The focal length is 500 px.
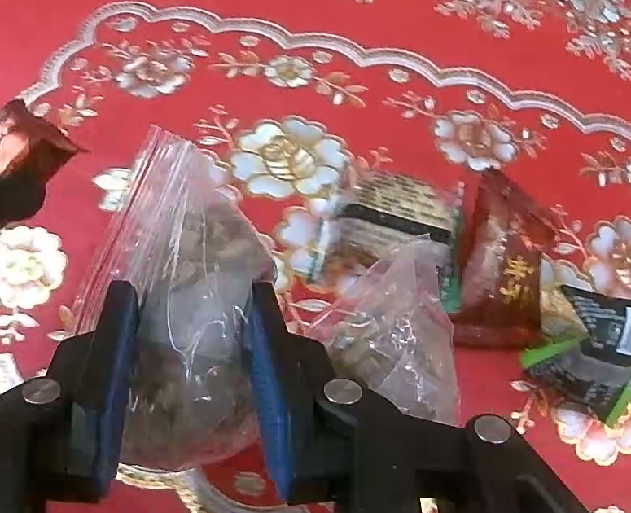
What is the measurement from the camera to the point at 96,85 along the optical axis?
28.4cm

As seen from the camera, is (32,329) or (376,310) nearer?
(376,310)

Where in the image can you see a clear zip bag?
(186, 258)

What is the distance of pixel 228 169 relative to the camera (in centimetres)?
25.8

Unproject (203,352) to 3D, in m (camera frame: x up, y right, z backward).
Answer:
(-0.023, -0.025, -0.114)

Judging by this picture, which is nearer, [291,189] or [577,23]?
[291,189]

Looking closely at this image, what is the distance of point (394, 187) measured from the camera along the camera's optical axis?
23.1 centimetres

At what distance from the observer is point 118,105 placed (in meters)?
0.277

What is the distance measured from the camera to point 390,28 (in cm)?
30.9

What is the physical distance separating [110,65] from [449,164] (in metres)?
0.223

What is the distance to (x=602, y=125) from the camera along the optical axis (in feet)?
0.911

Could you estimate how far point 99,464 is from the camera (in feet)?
0.217

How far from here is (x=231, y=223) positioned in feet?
0.396

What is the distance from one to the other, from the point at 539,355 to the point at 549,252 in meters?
0.057

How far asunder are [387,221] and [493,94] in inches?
5.11

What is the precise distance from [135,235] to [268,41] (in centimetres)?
22.7

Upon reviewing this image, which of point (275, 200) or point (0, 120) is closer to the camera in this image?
point (0, 120)

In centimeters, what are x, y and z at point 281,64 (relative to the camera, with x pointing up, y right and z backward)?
(11.7, -1.8, -29.3)
